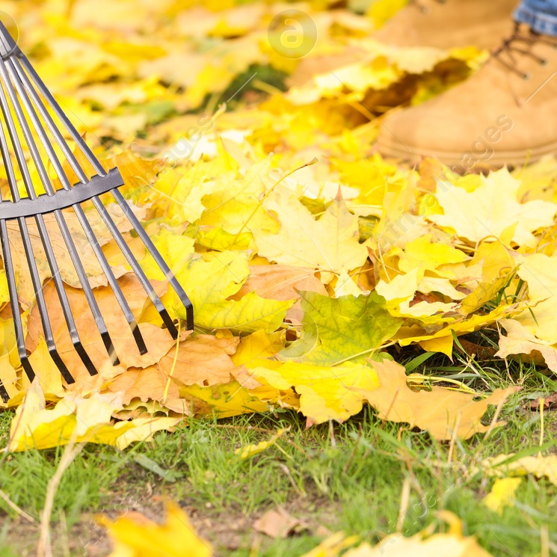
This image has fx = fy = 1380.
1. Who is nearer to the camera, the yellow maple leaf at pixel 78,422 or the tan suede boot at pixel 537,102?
The nearer one is the yellow maple leaf.
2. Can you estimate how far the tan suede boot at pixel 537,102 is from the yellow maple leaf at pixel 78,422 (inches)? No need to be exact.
About 25in, straight-line.
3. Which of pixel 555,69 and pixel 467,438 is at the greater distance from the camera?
Pixel 555,69 is the farther one.
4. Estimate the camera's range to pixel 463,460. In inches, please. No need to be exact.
Maybe 38in.
